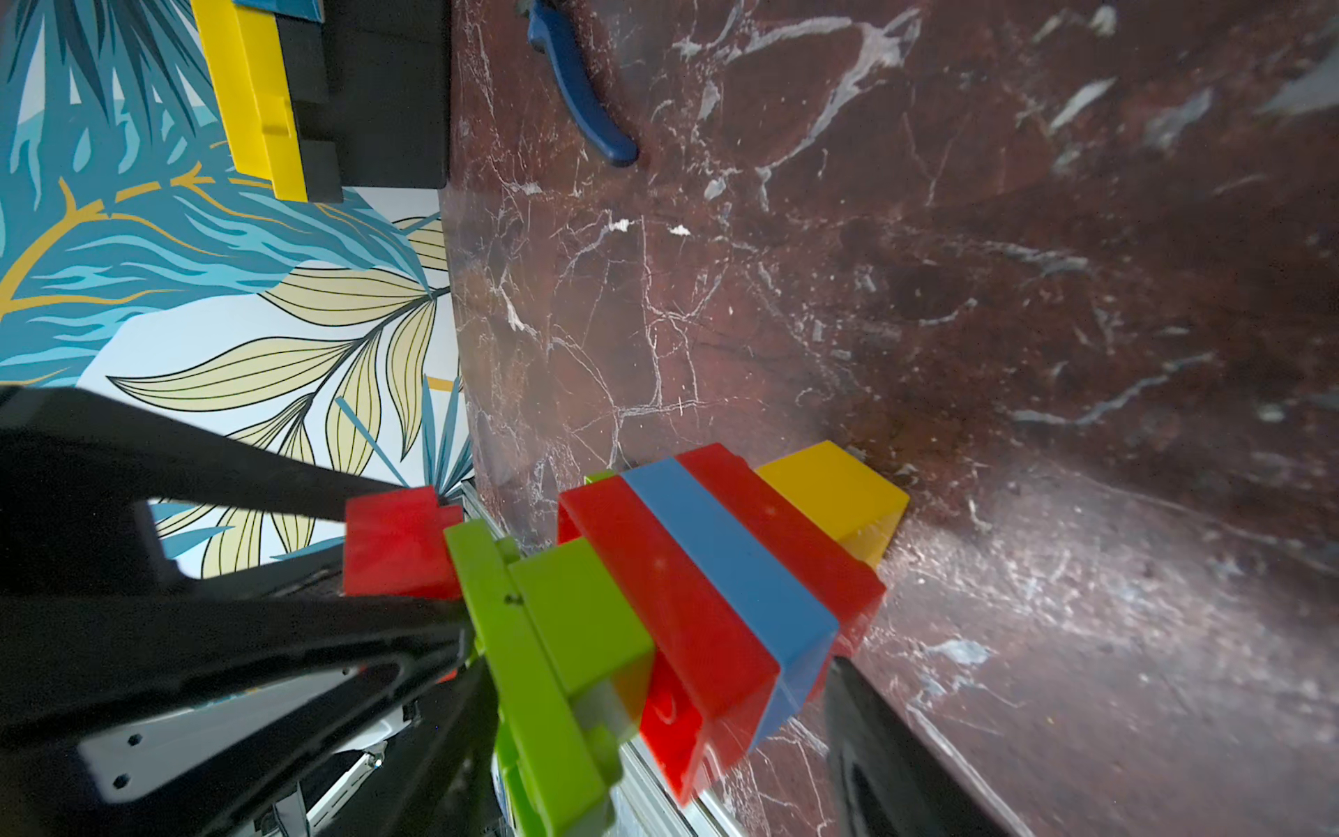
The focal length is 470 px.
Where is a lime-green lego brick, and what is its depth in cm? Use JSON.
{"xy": [593, 635], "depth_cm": 9.2}
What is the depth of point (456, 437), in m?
0.716
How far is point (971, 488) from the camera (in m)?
0.136
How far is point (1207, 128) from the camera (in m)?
0.091
